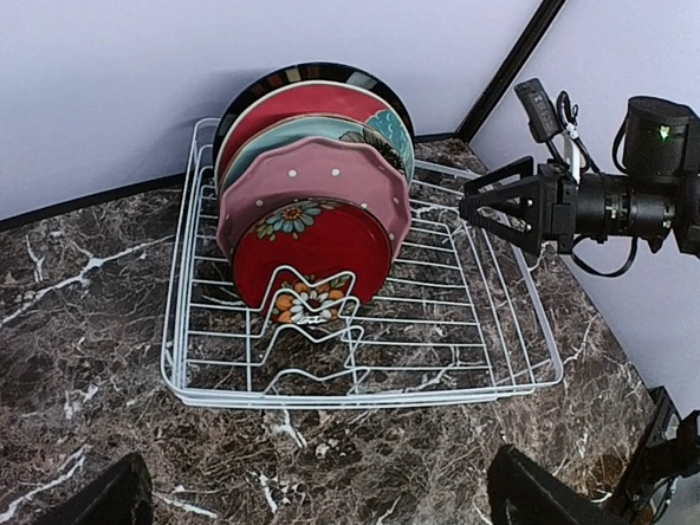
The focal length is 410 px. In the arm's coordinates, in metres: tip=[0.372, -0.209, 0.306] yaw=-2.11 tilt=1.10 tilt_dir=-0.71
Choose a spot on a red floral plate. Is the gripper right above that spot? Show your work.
Red floral plate: pixel (312, 245)
Going straight down, the gripper lands at: (218, 511)
Error right in the picture ≈ 0.056 m
Error up in the picture ≈ 0.235 m
Picture right, in the arm's axes = (cos(yaw), sin(yaw)) = (cos(-2.11), sin(-2.11)) = (-0.513, -0.858)
Picture up, in the arm's axes = (-sin(yaw), cos(yaw)) = (0.858, -0.513)
Move = error right * picture right + error up * picture up = 0.056 * (-0.513, -0.858) + 0.235 * (0.858, -0.513) = (0.173, -0.169) m
New position = tip + move = (0.372, -0.209) + (0.173, -0.169) = (0.545, -0.378) m
Distance to move = sqrt(0.173^2 + (-0.169)^2) = 0.242 m
Lined up (within 0.02 m)? 0.242 >= 0.02, so no
